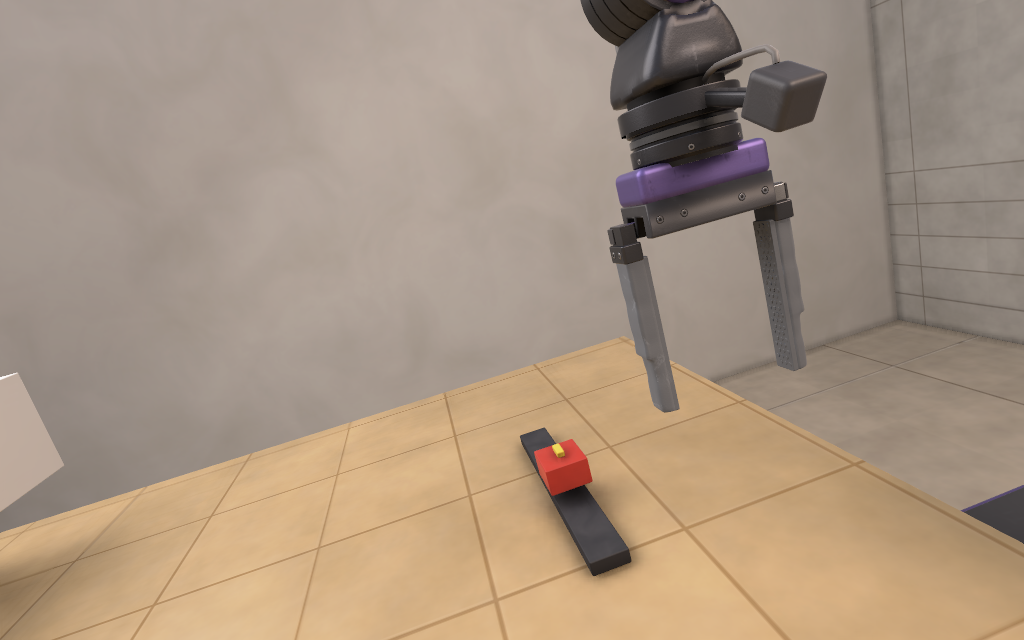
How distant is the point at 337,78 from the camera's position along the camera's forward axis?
79.21 inches

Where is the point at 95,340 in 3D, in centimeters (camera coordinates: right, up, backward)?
(-158.0, -7.8, -200.8)

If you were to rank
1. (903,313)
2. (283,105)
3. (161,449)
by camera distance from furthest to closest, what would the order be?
(903,313), (161,449), (283,105)

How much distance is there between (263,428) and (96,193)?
1062 millimetres

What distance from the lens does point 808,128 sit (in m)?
2.442

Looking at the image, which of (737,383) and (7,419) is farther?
(737,383)

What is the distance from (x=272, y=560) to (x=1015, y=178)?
2762 millimetres

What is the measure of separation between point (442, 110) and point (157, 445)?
1760mm

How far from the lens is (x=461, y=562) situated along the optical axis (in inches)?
24.79

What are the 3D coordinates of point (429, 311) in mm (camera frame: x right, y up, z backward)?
(-350, 36, -2243)

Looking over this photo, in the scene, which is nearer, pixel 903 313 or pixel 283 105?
pixel 283 105

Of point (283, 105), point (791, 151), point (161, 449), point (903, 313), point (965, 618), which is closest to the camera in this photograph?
point (965, 618)

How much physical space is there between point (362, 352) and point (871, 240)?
2496 millimetres

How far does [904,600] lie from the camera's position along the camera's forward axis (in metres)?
0.439

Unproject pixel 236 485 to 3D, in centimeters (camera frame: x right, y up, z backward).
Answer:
(-53.0, -31.8, -101.8)

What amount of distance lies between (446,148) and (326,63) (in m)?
0.533

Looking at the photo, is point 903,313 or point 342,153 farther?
point 903,313

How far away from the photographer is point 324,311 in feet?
7.076

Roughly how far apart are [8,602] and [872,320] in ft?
10.692

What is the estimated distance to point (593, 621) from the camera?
0.499 m

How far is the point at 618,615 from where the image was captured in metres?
0.498

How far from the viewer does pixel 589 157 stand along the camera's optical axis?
2261 millimetres

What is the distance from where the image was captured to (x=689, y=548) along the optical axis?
21.96 inches
